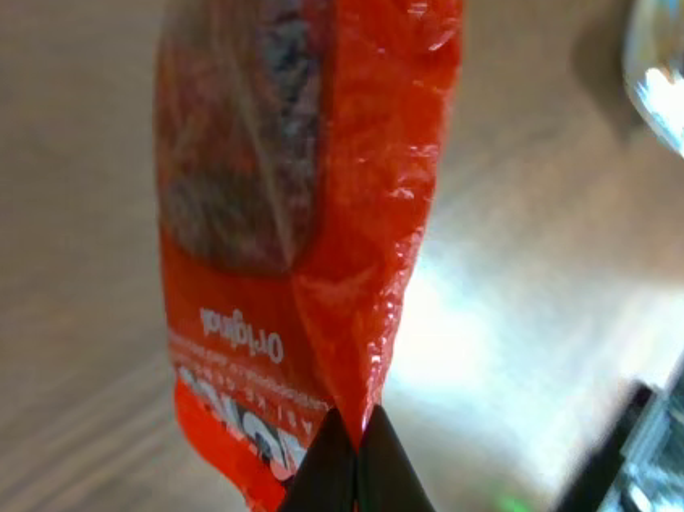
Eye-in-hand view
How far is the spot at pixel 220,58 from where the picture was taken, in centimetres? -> The spot at pixel 220,58 sits about 10.1 cm away.
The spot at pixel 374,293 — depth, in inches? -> The camera is 3.2 in from the spot at pixel 374,293.
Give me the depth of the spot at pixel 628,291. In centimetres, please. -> 51.5 cm, roughly.
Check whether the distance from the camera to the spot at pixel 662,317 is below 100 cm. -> Yes
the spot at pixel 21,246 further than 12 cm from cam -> Yes
